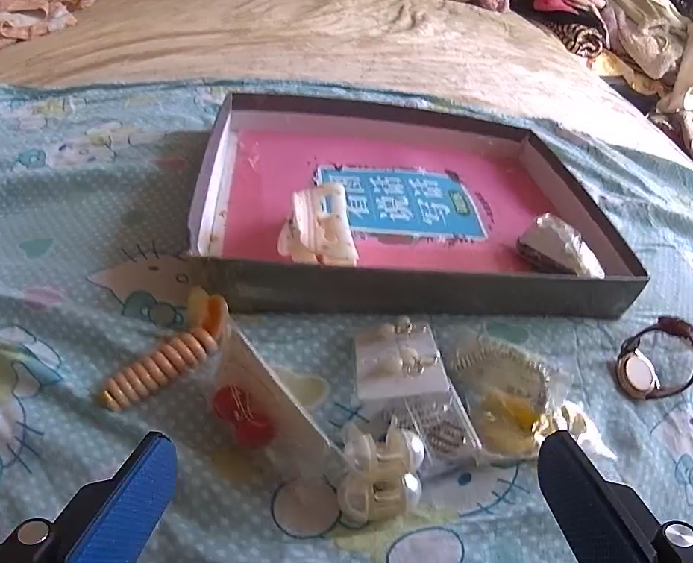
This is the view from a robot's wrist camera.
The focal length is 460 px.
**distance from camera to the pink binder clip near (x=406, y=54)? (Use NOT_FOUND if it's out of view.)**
NOT_FOUND

**Find a brown-strapped wristwatch. Give the pixel, then the depth in cm. (Use NOT_FOUND if it's out of view.)**
(x=662, y=356), 28.4 centimeters

**camera to the shallow dark grey cardboard tray near (x=430, y=290) distance pls
(Use NOT_FOUND if it's out of view.)**
25.1 centimeters

**Locate the red ornament with one point. (Use NOT_FOUND if it's out of view.)**
(x=254, y=428)

**how far away is the point at (x=9, y=393) from the camera in this shot**
18.4 centimeters

